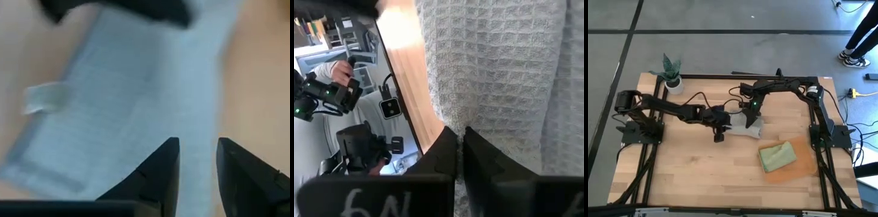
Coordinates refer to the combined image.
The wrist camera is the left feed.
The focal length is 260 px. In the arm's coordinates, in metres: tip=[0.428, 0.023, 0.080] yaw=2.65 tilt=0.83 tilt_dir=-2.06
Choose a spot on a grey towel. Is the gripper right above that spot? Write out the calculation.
Grey towel: at (133, 79)
Going straight down, the gripper lands at: (191, 187)
Gap right in the picture ~ -0.045 m
Gap up in the picture ~ 0.086 m
Picture right, in the arm's axes = (cos(yaw), sin(yaw)) = (cos(2.65), sin(2.65)) = (-0.882, 0.472)
Picture up, in the arm's axes = (-sin(yaw), cos(yaw)) = (-0.472, -0.882)
Move = gap right * picture right + gap up * picture up = -0.045 * (-0.882, 0.472) + 0.086 * (-0.472, -0.882) = (-0.001, -0.097) m
Goal = tip + move = (0.428, 0.023) + (-0.001, -0.097) = (0.427, -0.074) m
Length of the move = sqrt((-0.001)**2 + (-0.097)**2) = 0.097 m
Lined up (within 0.02 m)? 0.097 >= 0.02, so no
